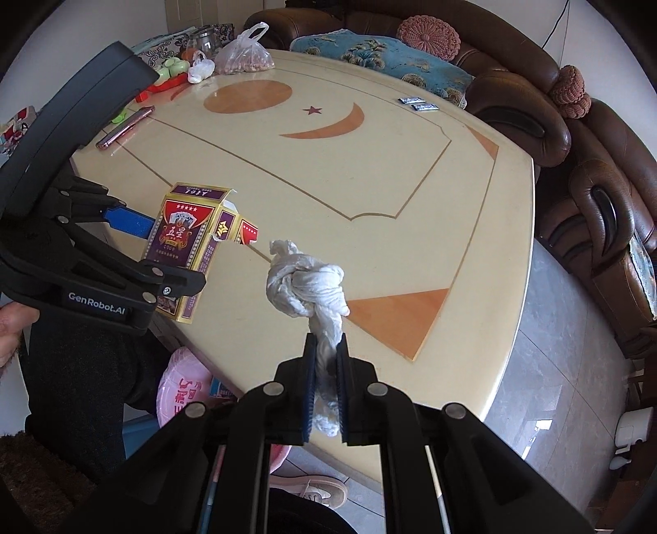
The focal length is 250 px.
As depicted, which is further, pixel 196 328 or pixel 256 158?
pixel 256 158

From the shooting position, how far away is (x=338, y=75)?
507 millimetres

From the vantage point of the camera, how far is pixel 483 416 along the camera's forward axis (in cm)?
20.1

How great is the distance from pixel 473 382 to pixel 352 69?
0.784 metres

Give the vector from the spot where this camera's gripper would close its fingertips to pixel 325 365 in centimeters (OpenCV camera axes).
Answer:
(-0.1, 0.1, -2.6)

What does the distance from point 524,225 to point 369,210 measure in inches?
11.50

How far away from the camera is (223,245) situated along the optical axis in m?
0.264

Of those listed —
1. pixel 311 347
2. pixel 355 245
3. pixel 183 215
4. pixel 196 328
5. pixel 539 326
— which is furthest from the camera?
pixel 539 326

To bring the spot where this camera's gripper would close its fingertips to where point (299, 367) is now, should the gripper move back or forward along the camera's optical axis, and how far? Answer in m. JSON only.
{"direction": "back", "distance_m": 0.040}

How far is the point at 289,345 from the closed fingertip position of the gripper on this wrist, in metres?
0.105

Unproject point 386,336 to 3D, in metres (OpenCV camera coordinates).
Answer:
(0.060, 0.057, 0.235)

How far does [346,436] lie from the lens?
0.206ft

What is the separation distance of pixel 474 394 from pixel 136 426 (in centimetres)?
62.9

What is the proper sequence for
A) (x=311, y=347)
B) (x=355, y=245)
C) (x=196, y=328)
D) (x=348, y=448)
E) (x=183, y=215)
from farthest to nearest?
(x=355, y=245), (x=196, y=328), (x=348, y=448), (x=183, y=215), (x=311, y=347)

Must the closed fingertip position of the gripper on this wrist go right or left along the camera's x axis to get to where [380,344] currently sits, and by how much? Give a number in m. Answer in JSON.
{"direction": "right", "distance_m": 0.052}

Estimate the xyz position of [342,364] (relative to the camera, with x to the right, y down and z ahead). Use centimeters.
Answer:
(0.7, 3.3, 9.2)

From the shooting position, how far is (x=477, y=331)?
9.56 inches

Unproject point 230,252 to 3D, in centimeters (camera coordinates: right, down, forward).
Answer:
(-10.3, -2.7, 26.1)

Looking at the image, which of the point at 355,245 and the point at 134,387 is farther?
the point at 134,387

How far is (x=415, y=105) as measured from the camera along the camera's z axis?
1.460 feet

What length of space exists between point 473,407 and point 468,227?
23.3cm

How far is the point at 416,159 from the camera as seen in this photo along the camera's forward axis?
0.359 metres

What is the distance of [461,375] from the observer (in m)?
0.221

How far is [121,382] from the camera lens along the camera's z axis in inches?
11.43

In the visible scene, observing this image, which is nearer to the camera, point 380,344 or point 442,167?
point 380,344

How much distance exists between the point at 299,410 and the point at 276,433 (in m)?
0.010

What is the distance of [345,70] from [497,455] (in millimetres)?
805
